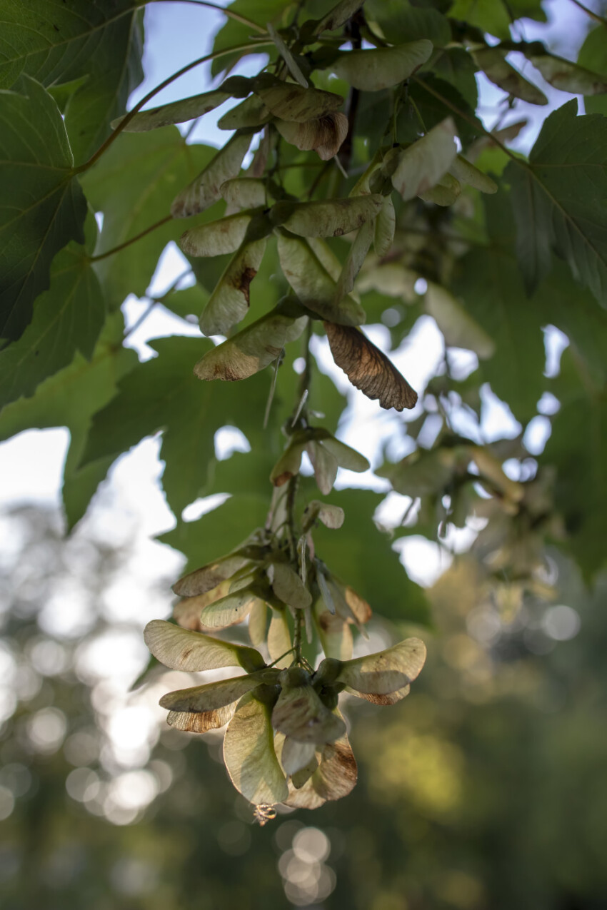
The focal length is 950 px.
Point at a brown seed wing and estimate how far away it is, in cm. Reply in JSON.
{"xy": [368, 367], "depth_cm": 26.0}
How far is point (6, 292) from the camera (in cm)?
29.0
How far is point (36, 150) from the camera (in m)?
0.30
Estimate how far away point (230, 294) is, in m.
0.27
